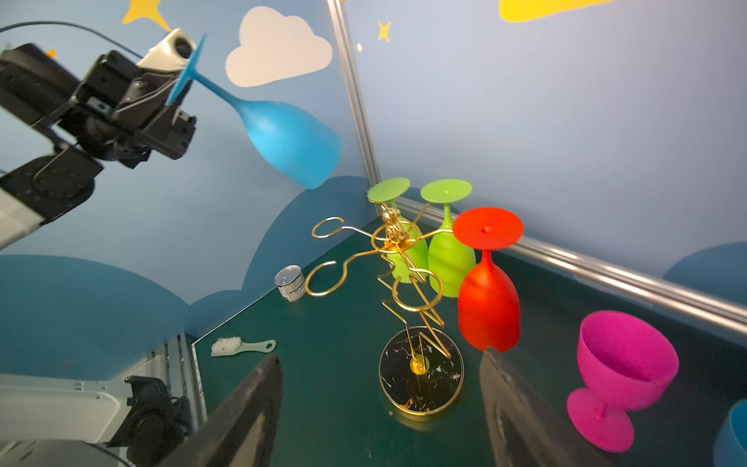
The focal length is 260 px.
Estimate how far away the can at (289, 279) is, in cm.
69.8
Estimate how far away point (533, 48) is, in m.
0.460
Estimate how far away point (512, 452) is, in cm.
7.8
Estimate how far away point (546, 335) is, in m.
0.496
